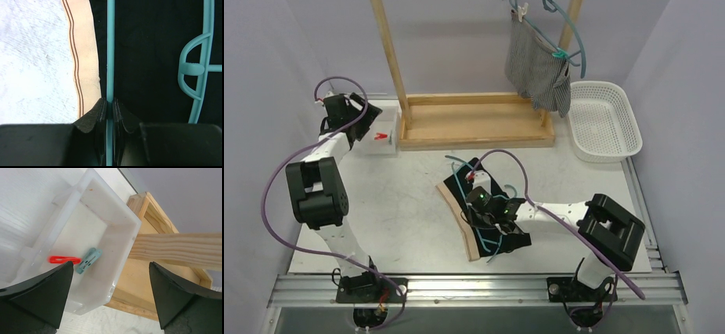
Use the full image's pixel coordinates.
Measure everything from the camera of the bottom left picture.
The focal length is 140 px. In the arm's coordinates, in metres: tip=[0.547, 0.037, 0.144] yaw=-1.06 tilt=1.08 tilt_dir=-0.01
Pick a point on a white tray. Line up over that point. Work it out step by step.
White tray: pixel (110, 209)
Where the gripper would land: (66, 257)
Gap right in the picture ≈ 0.051 m
Gap up in the picture ≈ 0.077 m
Picture right, in the arm's axes = (cos(yaw), sin(yaw)) = (cos(-1.06), sin(-1.06)) = (0.489, -0.872)
Picture up, in the arm's axes = (-sin(yaw), cos(yaw)) = (0.872, 0.489)
Move = gap right × picture right + gap up × picture up = 0.051 × (0.489, -0.872) + 0.077 × (0.872, 0.489) = (0.092, -0.007) m
Goal = tip + move = (0.547, 0.037) + (0.092, -0.007) = (0.639, 0.030) m
Length of the move = √(0.092² + (-0.007)²) = 0.092 m
Lined up before the move (within 0.02 m)? 0.092 ≥ 0.02, so no
